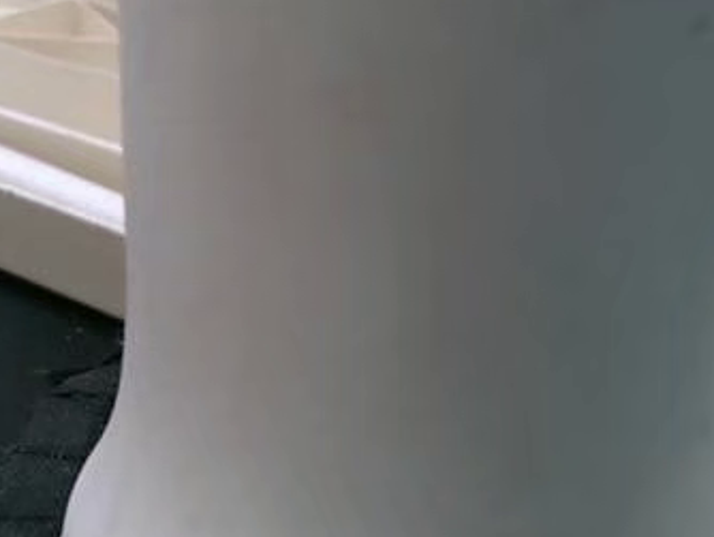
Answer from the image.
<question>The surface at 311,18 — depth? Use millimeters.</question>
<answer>51mm</answer>
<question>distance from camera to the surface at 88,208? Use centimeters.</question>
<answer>32.0cm</answer>
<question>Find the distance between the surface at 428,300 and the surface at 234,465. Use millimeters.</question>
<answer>18mm</answer>
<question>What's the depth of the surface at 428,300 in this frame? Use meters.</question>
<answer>0.053m</answer>
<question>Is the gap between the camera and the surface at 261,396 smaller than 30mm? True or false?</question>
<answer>false</answer>
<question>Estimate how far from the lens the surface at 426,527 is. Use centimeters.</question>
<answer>5.6cm</answer>
